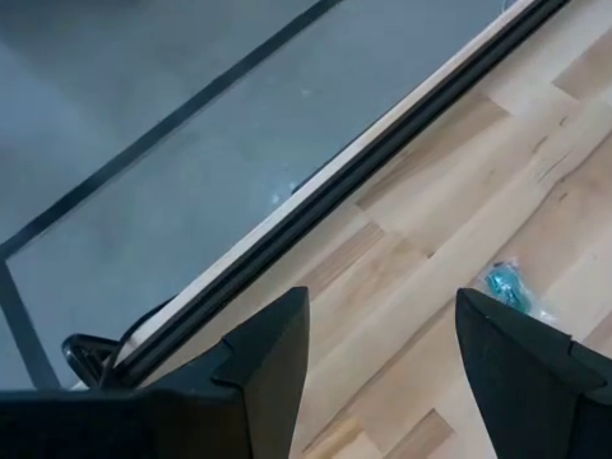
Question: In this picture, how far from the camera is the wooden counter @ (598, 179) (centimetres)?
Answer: 34.1cm

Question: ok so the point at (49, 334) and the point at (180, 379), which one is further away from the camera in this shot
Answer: the point at (49, 334)

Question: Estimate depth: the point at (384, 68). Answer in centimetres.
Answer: 147.2cm

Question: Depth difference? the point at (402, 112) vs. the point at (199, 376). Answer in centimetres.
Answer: 33.5cm

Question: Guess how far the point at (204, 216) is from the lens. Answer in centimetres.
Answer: 143.6cm

